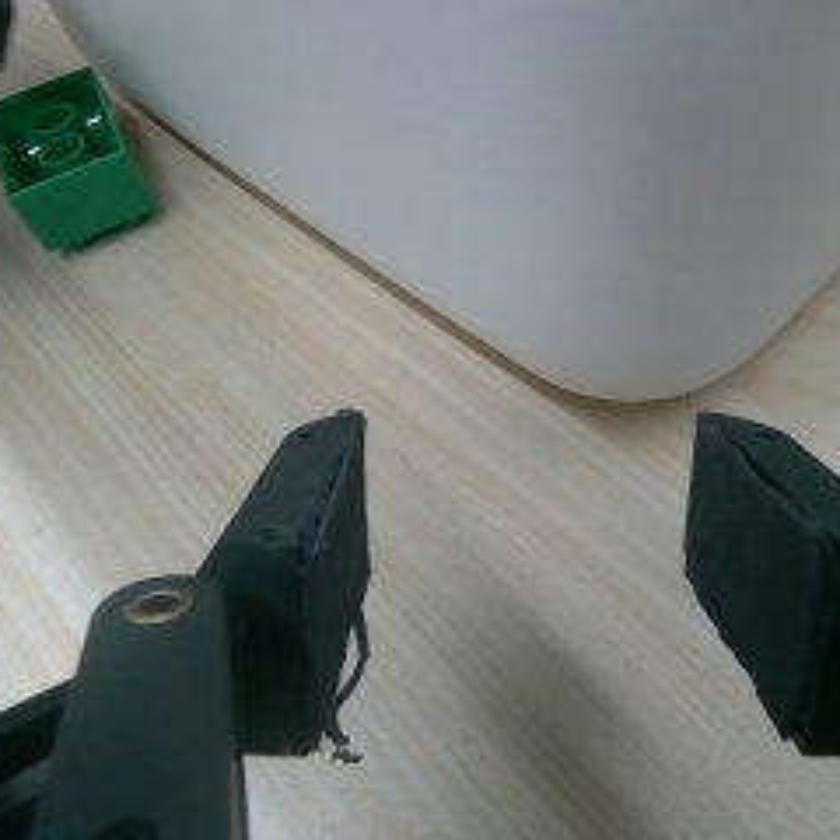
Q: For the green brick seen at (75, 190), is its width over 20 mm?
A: yep
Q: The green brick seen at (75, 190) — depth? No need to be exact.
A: I'd say 20 cm.
